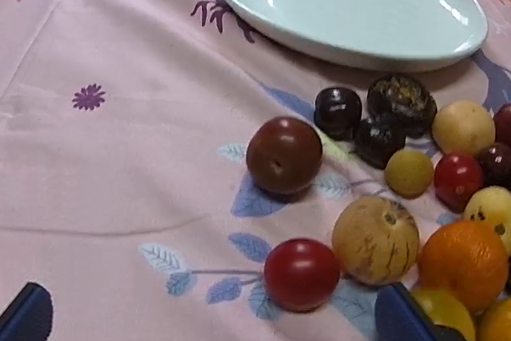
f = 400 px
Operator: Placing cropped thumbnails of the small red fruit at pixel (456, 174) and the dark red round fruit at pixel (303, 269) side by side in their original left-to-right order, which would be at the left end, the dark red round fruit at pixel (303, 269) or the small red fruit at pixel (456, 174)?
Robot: the dark red round fruit
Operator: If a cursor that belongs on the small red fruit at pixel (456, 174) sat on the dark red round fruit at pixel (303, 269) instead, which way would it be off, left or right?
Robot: left
